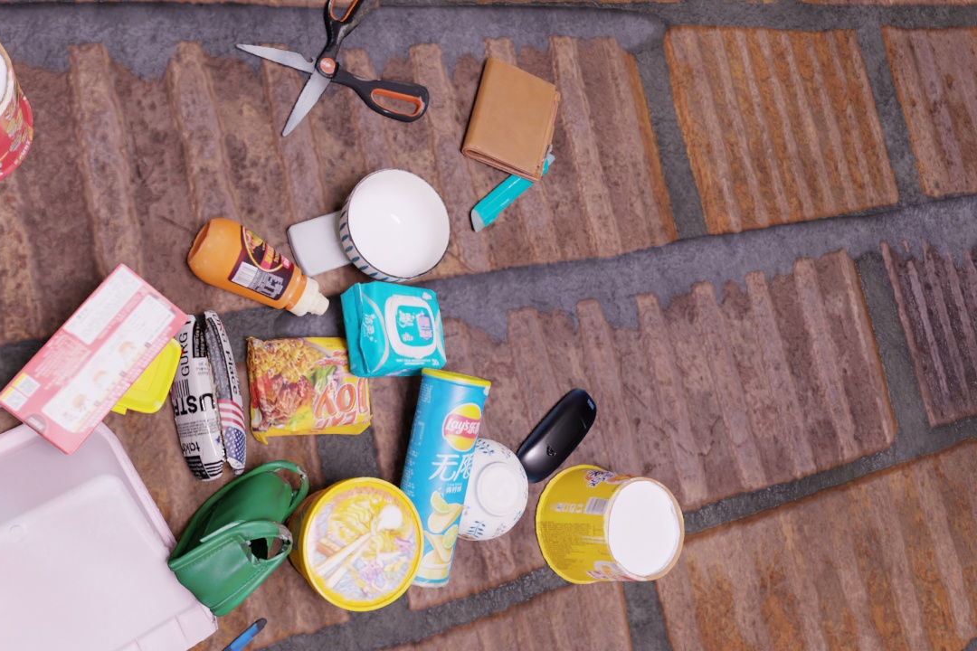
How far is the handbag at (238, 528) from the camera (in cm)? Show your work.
Edges: (302, 467), (184, 586)
Actual span parallel to the image plane ≈ 15.2 cm
Span in pixels = sqrt((302 - 184)^2 + (586 - 467)^2) = 168 px
Focal length ≈ 830 px
Distance = focal length * actual span / span in pixels = 830 * 15.2 / 168 = 75.1 cm
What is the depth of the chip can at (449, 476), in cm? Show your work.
Edges: (457, 373), (415, 586)
Actual span parallel to the image plane ≈ 22.0 cm
Span in pixels = sqrt((457 - 415)^2 + (586 - 373)^2) = 217 px
Distance = focal length * actual span / span in pixels = 830 * 22.0 / 217 = 84.1 cm
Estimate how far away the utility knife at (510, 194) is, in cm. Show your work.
Edges: (471, 226), (550, 153)
Actual span parallel to the image plane ≈ 12.9 cm
Span in pixels = sqrt((550 - 471)^2 + (226 - 153)^2) = 108 px
Distance = focal length * actual span / span in pixels = 830 * 12.9 / 108 = 99.1 cm
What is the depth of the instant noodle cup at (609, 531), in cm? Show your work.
Edges: (535, 524), (683, 524)
Actual span parallel to the image plane ≈ 16.6 cm
Span in pixels = 683 - 535 = 148 px
Distance = focal length * actual span / span in pixels = 830 * 16.6 / 148 = 93.1 cm
